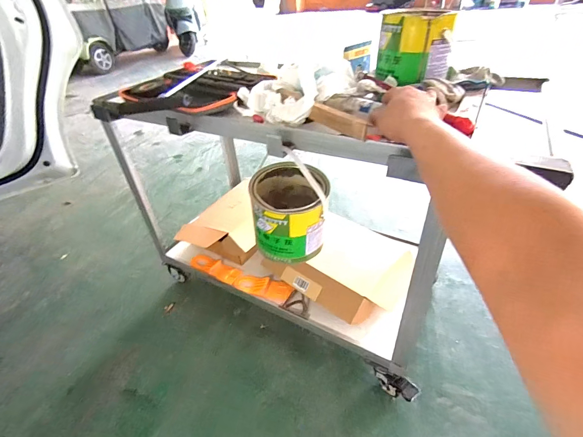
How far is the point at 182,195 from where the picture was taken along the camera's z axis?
5.703 ft

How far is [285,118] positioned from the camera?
0.580m

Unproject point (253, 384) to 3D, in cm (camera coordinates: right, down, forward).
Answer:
(-11.0, 47.9, 89.4)

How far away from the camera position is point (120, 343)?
40.19 inches

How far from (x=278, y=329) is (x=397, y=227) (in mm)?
663

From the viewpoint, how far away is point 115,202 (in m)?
1.727

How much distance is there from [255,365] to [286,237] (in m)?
0.526

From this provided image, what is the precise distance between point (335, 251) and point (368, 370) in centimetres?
36.8

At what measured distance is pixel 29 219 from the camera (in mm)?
1660

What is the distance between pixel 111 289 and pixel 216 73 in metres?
0.941

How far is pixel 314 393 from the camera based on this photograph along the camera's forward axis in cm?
86.4

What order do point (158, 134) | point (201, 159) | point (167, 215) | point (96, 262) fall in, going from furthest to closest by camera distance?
point (158, 134)
point (201, 159)
point (167, 215)
point (96, 262)

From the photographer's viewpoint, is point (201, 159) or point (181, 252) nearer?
point (181, 252)

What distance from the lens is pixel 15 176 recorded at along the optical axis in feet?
3.584

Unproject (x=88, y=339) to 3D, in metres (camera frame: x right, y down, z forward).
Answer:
(-0.688, 0.411, 1.047)

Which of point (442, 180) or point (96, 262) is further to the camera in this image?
point (96, 262)

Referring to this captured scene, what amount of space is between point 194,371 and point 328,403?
40.3 centimetres

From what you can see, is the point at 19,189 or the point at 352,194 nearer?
the point at 19,189

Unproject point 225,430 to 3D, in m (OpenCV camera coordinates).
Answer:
(-0.173, 0.553, 0.807)

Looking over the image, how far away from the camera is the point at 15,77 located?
0.902 metres

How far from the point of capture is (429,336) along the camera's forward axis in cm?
95.0

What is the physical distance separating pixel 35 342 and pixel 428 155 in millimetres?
1341

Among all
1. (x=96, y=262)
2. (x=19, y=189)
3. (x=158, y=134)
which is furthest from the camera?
(x=158, y=134)
